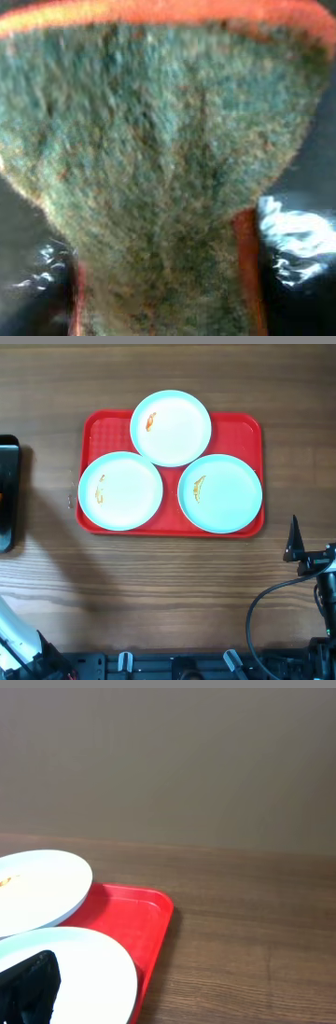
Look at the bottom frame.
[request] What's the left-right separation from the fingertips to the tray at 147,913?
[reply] left 7.9 cm
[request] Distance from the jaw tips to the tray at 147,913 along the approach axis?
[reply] 26.6 cm
